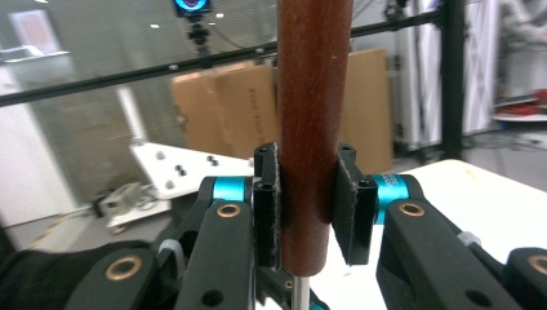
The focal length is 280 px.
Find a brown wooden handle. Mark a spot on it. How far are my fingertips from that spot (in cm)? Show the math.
Where the fingertips would meet: pixel (295, 170), depth ≈ 11.2 cm
Brown wooden handle: pixel (314, 21), depth ≈ 6.9 cm
Forward = object depth - fingertip depth = 6.9 - 11.2 = -4.3 cm
Right of the fingertips ≈ 0.1 cm
Down from the fingertips ≈ -4.0 cm
Distance = √(forward² + right² + down²) = √((-4.3)² + 0.1² + (-4.0)²) = 5.9 cm
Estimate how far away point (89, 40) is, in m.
2.258
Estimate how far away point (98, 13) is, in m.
2.219
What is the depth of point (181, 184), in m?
0.166
